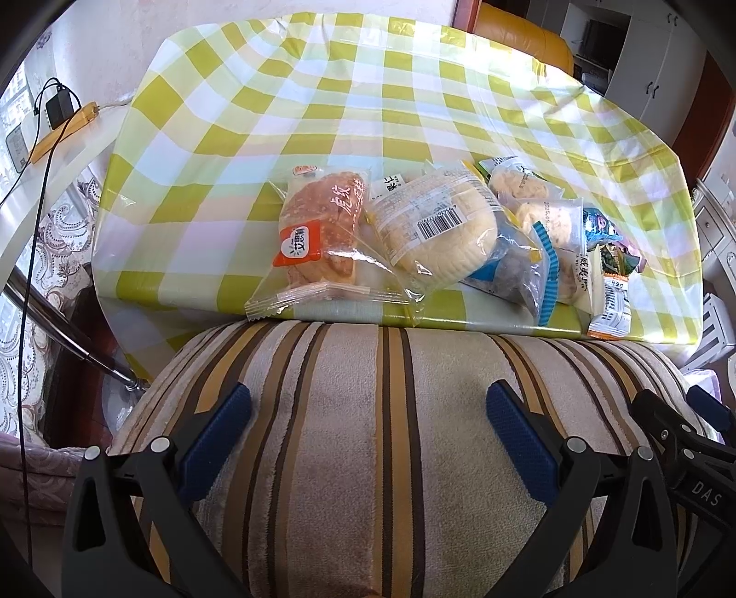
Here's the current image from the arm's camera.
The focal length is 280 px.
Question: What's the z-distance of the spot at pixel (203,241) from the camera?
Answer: Roughly 196mm from the viewpoint.

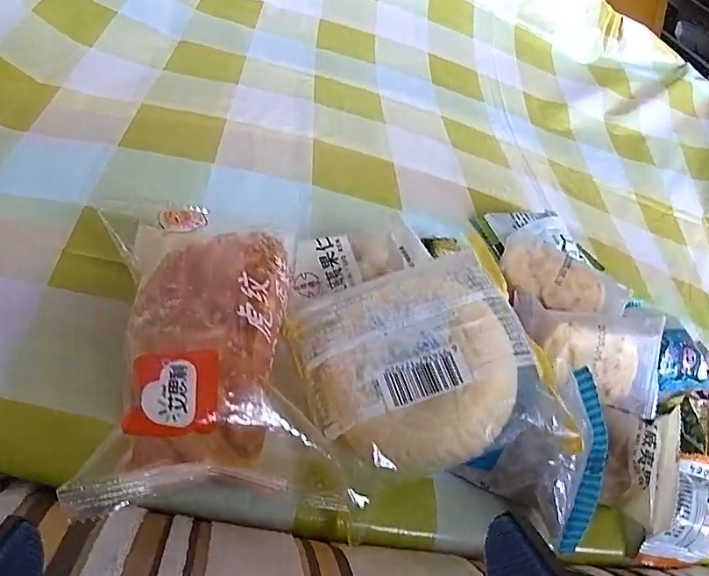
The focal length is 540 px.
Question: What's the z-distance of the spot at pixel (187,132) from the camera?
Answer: Roughly 304mm from the viewpoint.

